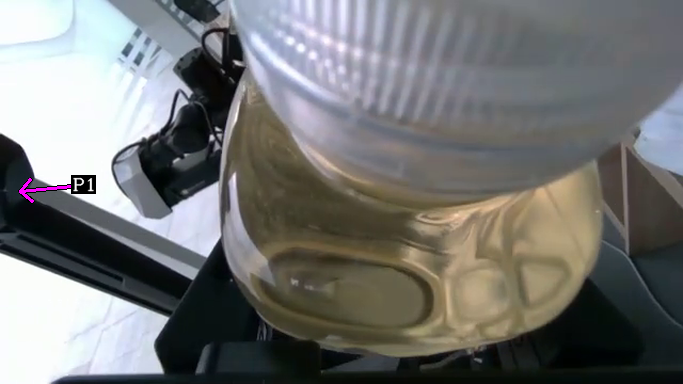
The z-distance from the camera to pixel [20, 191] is 23.3 cm.
